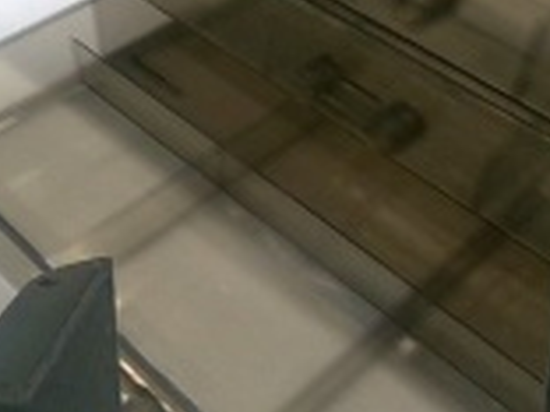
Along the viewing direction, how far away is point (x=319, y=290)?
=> Approx. 21.5 centimetres.
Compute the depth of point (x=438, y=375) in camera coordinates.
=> Approx. 19.8 centimetres.
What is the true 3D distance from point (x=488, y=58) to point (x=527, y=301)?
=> Approx. 8.1 centimetres.
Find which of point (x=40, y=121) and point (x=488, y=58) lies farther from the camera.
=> Point (x=40, y=121).
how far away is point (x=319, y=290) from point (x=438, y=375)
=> Approx. 4.1 centimetres.
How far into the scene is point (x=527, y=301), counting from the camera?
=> Approx. 21.4 centimetres.
